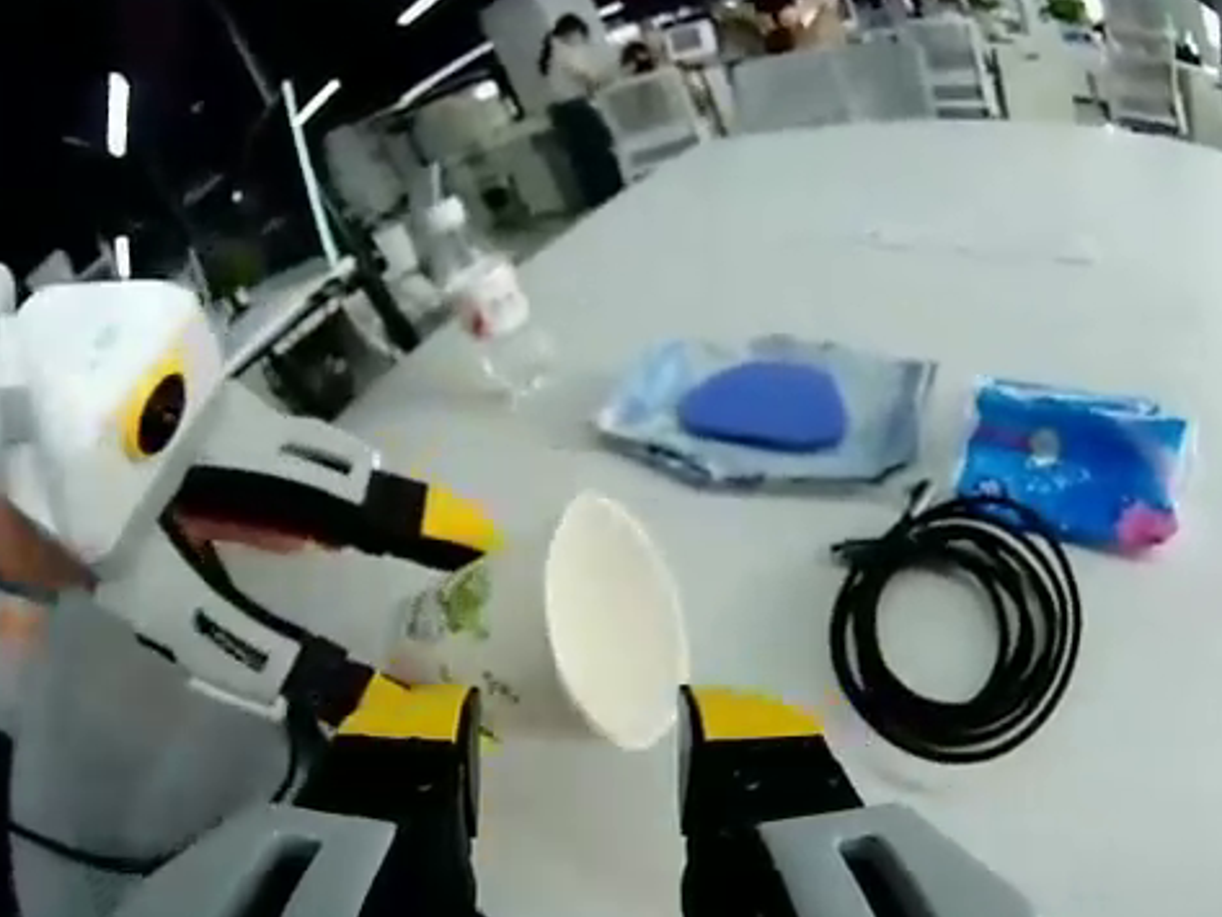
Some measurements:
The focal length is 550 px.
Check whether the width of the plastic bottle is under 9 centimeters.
yes
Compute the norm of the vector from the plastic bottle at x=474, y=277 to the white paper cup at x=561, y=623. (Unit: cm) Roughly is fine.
33 centimeters
